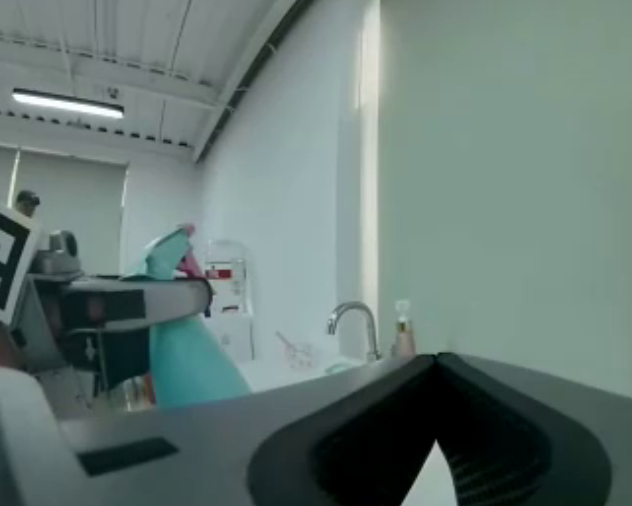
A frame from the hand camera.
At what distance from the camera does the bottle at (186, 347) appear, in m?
Close to 0.256 m.
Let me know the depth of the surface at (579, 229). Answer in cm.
The camera is 48.9 cm from the surface at (579, 229).
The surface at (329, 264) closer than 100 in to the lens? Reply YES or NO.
YES
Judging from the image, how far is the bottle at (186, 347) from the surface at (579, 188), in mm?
763 mm or so.
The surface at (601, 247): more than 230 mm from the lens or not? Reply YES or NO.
YES
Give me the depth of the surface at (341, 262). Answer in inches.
Maybe 43.5 in.
